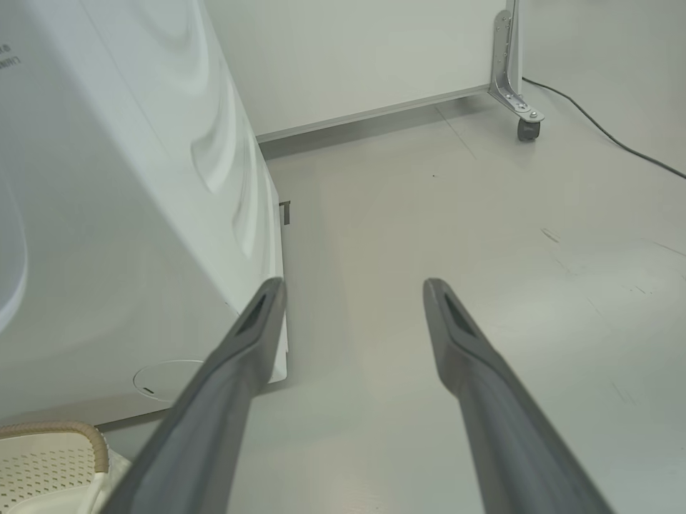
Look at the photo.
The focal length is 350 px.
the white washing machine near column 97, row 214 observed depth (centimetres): 24.4
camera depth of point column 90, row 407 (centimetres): 40.3
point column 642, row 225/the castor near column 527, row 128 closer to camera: point column 642, row 225
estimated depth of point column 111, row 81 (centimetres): 22.4
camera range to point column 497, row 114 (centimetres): 90.6
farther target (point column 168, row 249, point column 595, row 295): point column 595, row 295
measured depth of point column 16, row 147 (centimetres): 20.5
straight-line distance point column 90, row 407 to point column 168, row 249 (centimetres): 28.2
